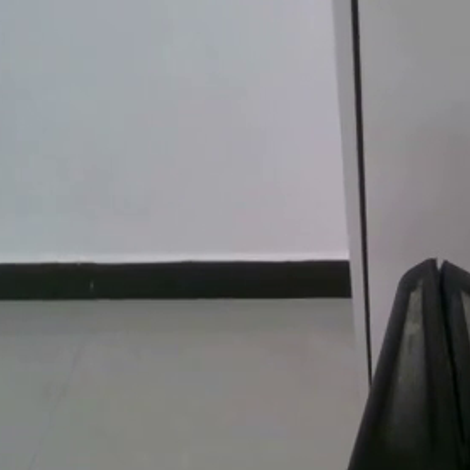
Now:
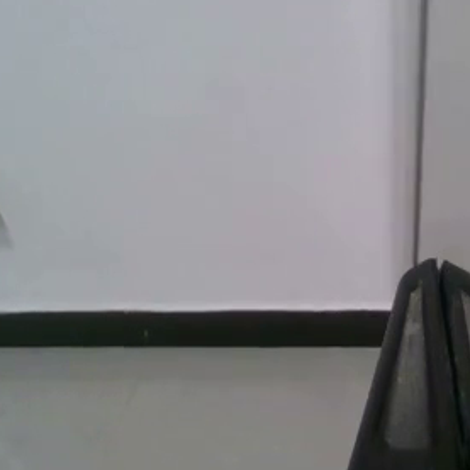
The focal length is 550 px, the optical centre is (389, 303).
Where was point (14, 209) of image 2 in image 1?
out of view
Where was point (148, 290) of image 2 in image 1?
[83, 241]
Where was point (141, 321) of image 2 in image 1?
[80, 274]
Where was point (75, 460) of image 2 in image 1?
[14, 429]
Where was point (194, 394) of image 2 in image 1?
[142, 354]
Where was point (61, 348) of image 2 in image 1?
out of view
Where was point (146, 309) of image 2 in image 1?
[85, 261]
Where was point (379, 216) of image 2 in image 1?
[336, 157]
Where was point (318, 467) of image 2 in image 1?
[274, 436]
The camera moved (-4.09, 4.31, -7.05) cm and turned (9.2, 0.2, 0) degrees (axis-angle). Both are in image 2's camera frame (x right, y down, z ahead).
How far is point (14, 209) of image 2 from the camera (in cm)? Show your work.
Match in image 1: out of view, so can't triangulate
Depth by eye ~ 59.1 cm
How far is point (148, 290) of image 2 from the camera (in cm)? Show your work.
Match in image 1: (83, 241)
Lens distortion: small
Corrected for the turn = (83, 241) rotated by (-9.2, -0.2, 0) degrees = (82, 330)
Parallax in x = 82 - 148 = -66 px
Pixels from centre = 82 - 389 = -307 px
Depth = (focal length * move right - pixels from centre * move ahead) / parallax = (550 * (-4.09) - (-307) * (-7.05)) / (-66) = (-2249.5 - 2164.35) / (-66) = -4413.85 / (-66) = 66.9 cm
